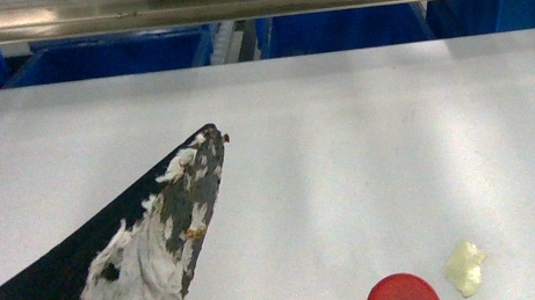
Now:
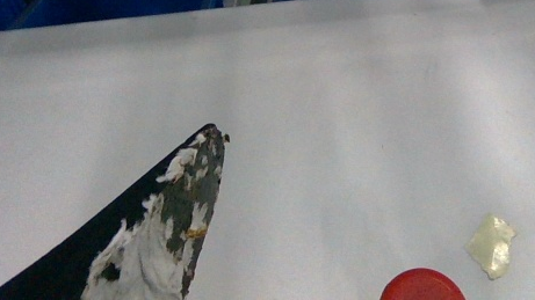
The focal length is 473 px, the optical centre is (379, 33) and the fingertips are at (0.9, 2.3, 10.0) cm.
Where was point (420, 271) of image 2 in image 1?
[400, 276]
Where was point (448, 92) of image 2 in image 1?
[424, 135]
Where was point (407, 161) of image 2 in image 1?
[388, 196]
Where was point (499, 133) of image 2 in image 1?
[470, 170]
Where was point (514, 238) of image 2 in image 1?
[485, 261]
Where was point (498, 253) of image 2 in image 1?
[471, 274]
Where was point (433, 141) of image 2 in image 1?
[411, 178]
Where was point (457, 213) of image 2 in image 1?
[434, 240]
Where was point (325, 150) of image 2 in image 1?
[313, 187]
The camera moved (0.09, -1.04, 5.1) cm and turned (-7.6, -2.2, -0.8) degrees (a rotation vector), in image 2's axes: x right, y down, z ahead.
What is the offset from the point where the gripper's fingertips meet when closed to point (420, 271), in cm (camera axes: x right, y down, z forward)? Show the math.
Same point in image 1: (400, 276)
Lens distortion: small
Without the rotation = (400, 276) rotated by (7.6, 2.2, 0.8) degrees = (414, 202)
Parallax in y = 202 - 271 = -69 px
Pixels from centre = 202 - 33 = 169 px
Depth = (focal length * move down - pixels from centre * move ahead) / parallax = (473 * (-1.04) - 169 * 5.1) / (-69) = (-491.92 - 861.9) / (-69) = -1353.82 / (-69) = 19.6 cm
Right of the camera = (x - centre x) * depth / focal length = (420 - 379) * 19.6 / 473 = 1.7 cm
Down from the camera = (y - centre y) * depth / focal length = (271 - 33) * 19.6 / 473 = 9.9 cm
From the fingertips = (right, down, depth) - fingertips = (1.7, 9.9, 19.6) - (0.9, 2.3, 10.0) = (0.8, 7.6, 9.6) cm
Would the fingertips close on that exact spot? no
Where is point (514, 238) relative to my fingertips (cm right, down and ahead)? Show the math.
Same point in image 1: (485, 261)
Lens distortion: small
Without the rotation = (485, 261) rotated by (7.6, 2.2, 0.8) degrees = (496, 191)
Parallax in y = 191 - 238 = -47 px
Pixels from centre = 191 - 33 = 158 px
Depth = (focal length * move down - pixels from centre * move ahead) / parallax = (473 * (-1.04) - 158 * 5.1) / (-47) = (-491.92 - 805.8) / (-47) = -1297.72 / (-47) = 27.6 cm
Right of the camera: about 8.0 cm
Down from the camera: about 12.2 cm
From the fingertips = (right, down, depth) - fingertips = (8.0, 12.2, 27.6) - (0.9, 2.3, 10.0) = (7.1, 9.9, 17.6) cm
Would the fingertips close on that exact spot? no
